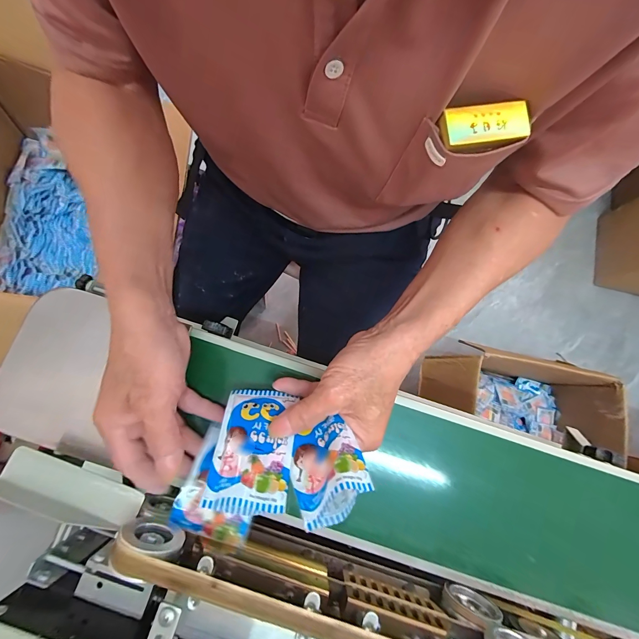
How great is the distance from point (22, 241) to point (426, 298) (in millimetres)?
815

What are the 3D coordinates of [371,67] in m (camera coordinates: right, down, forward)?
(0.030, -0.147, 0.186)

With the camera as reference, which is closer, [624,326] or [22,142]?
[22,142]

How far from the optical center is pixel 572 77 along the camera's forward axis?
184 mm

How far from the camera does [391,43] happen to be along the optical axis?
0.568ft

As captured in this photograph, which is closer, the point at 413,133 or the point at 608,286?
the point at 413,133

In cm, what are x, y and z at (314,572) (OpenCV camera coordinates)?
(-0.5, 22.1, 27.9)

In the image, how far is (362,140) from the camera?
237 millimetres

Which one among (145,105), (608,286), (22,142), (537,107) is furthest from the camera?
(608,286)

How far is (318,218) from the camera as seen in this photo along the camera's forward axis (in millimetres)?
371

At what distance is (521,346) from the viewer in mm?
1039

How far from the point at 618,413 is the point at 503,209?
0.763 m

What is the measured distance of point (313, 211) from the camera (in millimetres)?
357

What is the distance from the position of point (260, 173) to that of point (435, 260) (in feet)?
0.638

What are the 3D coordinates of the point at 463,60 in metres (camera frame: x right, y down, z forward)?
(0.077, -0.138, 0.171)

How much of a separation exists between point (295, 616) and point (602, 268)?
1.294m

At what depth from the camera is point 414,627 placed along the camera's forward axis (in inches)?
9.89

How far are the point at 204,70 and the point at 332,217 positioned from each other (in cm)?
17.6

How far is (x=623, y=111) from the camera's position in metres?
0.201

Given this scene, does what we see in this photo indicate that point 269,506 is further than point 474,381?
No

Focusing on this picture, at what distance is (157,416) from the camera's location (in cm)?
23.9

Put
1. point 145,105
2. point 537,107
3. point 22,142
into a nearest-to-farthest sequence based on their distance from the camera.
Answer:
point 537,107 → point 145,105 → point 22,142

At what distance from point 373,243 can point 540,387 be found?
80.7 cm
